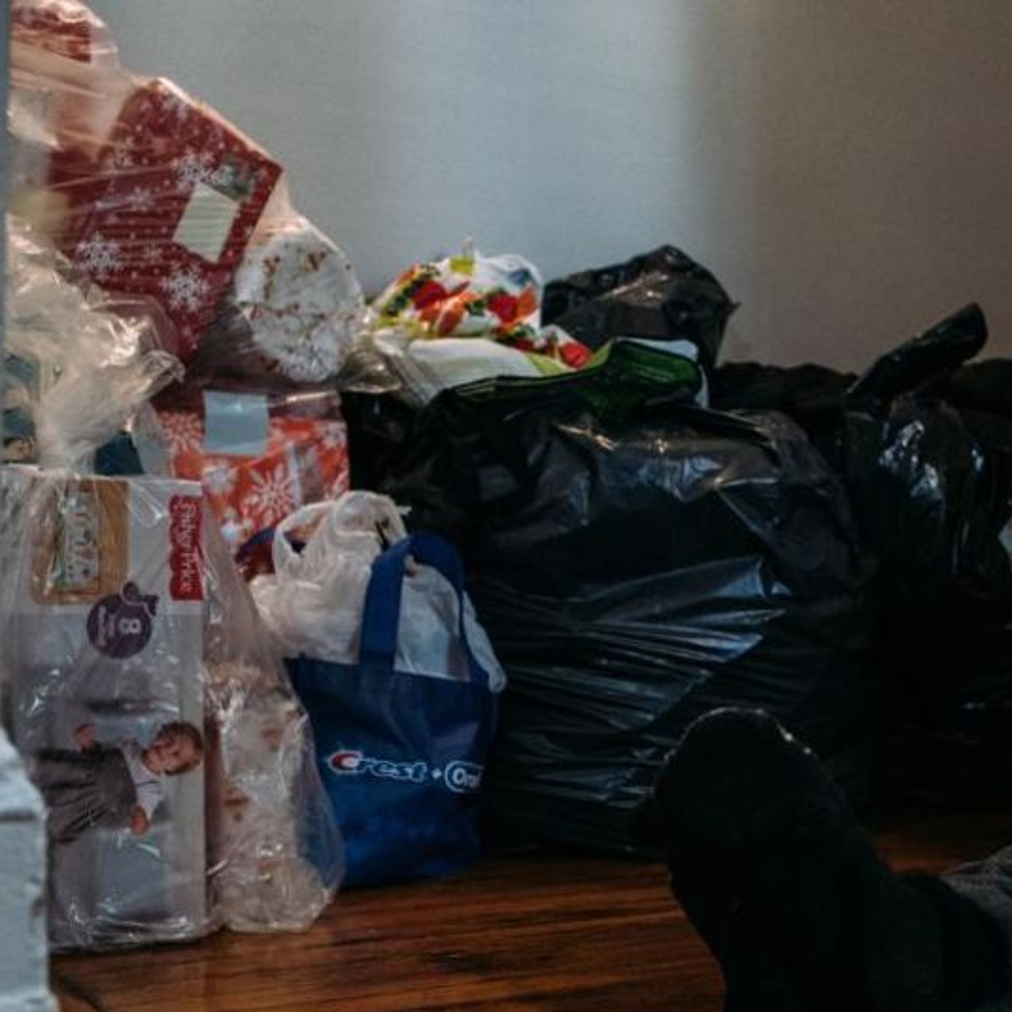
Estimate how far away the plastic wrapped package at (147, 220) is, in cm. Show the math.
Opposite edges: (13, 45), (253, 235)
Actual span ~ 33.0 cm
Span in pixels = sqrt((253 - 13)**2 + (235 - 45)**2) = 306 px
Focal length ~ 1810 px
Depth = focal length * actual span / span in pixels = 1810 * 33.0 / 306 = 195.2 cm
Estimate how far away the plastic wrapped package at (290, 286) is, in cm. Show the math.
Opposite edges: (286, 184), (199, 369)
Actual span ~ 23.8 cm
Span in pixels = sqrt((286 - 199)**2 + (369 - 184)**2) = 204 px
Depth = focal length * actual span / span in pixels = 1810 * 23.8 / 204 = 211.2 cm
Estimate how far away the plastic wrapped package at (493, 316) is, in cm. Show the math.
Opposite edges: (369, 335), (583, 342)
Actual span ~ 27.6 cm
Span in pixels = sqrt((583 - 369)**2 + (342 - 335)**2) = 214 px
Depth = focal length * actual span / span in pixels = 1810 * 27.6 / 214 = 233.4 cm
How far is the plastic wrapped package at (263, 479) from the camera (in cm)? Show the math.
Opposite edges: (168, 470), (350, 470)
Actual span ~ 21.0 cm
Span in pixels = 350 - 168 = 182 px
Depth = focal length * actual span / span in pixels = 1810 * 21.0 / 182 = 208.8 cm
